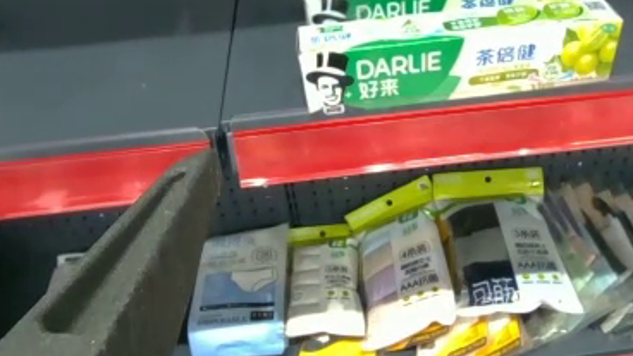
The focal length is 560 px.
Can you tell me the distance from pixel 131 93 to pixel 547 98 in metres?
0.31

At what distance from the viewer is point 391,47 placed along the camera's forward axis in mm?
375

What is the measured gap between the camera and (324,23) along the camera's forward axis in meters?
0.44

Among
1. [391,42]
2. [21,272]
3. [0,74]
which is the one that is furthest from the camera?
[21,272]

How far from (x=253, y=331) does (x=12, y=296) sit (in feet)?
1.16

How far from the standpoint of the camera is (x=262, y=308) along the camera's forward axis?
0.76 m

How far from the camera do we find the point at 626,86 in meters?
0.38

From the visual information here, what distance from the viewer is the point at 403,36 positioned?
377 millimetres

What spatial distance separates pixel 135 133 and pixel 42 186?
7.3cm

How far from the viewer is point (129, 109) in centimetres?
43.4

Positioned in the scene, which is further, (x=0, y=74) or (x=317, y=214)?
(x=317, y=214)

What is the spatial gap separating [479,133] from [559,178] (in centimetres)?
50.8

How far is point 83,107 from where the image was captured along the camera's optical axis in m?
0.44

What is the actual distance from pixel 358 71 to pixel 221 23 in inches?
7.10

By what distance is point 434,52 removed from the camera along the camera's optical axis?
1.236 ft

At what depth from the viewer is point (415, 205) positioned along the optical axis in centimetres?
79.3

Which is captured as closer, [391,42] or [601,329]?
[391,42]

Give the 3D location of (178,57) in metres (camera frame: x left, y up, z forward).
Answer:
(0.110, 0.099, 0.478)

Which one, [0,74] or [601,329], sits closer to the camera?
[0,74]

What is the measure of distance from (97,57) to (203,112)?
0.449 feet

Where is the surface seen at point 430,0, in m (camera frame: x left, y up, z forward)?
(-0.090, 0.138, 0.427)

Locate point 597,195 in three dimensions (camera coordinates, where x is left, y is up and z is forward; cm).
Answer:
(-43.1, -2.6, 80.2)

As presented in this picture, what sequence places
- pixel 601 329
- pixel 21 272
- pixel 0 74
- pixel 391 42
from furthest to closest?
1. pixel 21 272
2. pixel 601 329
3. pixel 0 74
4. pixel 391 42
